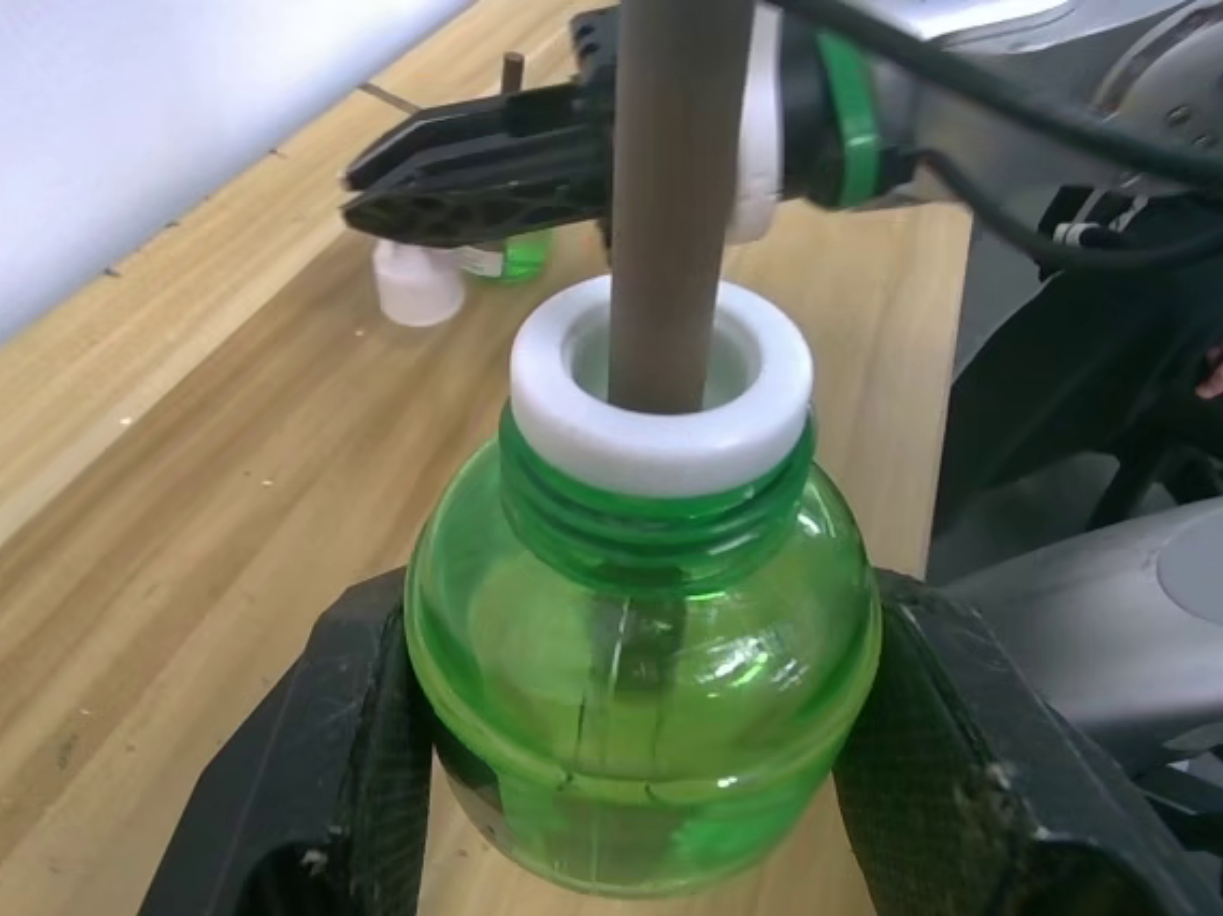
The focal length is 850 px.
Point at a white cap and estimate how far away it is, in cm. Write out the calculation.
Location: (420, 289)
Edges: (377, 283), (463, 283)
Apparent span = 463 − 377 = 86 px
Actual span ≈ 2.9 cm
Depth = focal length × actual span ÷ apparent span = 850 × 2.9 ÷ 86 = 28.7 cm
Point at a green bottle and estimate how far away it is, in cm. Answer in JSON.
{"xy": [645, 628], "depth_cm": 6.6}
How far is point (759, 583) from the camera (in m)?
0.068
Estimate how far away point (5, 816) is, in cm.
17.3
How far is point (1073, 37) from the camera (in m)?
0.207
